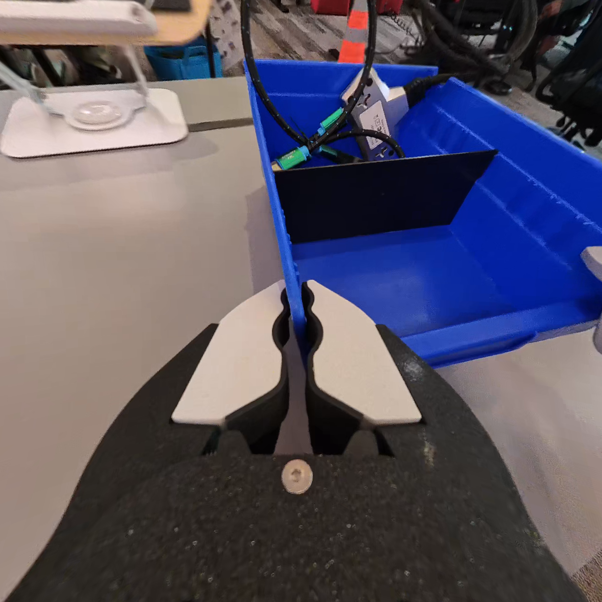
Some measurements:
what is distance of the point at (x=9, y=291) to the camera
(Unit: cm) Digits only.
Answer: 22.7
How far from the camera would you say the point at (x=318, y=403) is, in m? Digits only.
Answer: 0.070
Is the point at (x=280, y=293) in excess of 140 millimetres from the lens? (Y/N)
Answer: N
